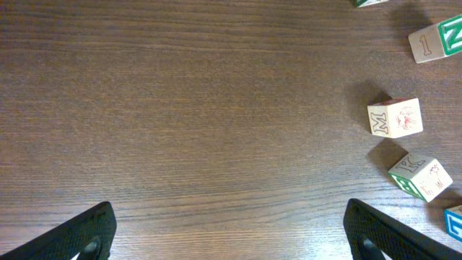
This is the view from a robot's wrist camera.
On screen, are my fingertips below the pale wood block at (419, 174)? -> Yes
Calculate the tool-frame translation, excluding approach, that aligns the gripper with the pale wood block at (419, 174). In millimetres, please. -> 173 mm right, then 57 mm down
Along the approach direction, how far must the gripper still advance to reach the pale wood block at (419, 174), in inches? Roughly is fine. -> About 4 in
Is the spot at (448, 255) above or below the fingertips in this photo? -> Below
